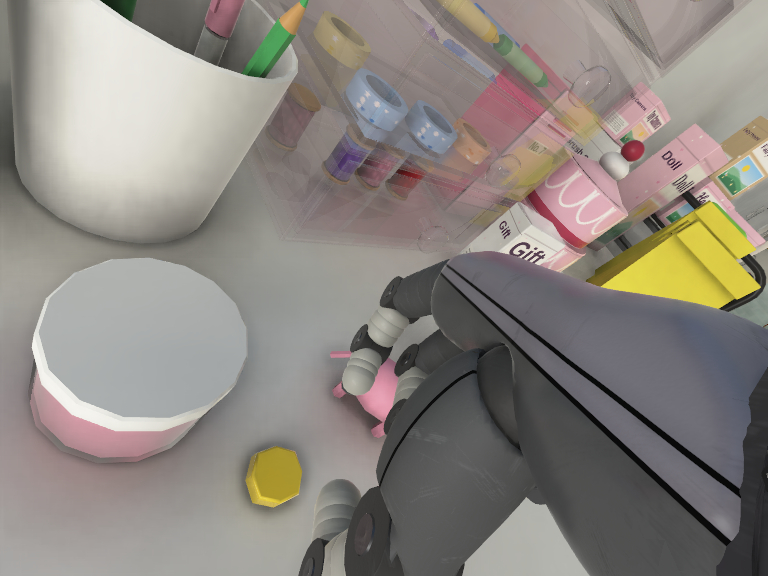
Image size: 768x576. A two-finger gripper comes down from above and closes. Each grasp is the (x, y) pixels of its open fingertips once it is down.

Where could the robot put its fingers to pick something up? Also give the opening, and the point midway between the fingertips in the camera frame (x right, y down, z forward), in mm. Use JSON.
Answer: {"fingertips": [[6, 326], [240, 399]], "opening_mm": 90, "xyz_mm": [-103, 33, 164]}

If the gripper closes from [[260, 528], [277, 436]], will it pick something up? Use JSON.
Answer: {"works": true}

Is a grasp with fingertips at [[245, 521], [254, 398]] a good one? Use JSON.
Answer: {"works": false, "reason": "slips"}

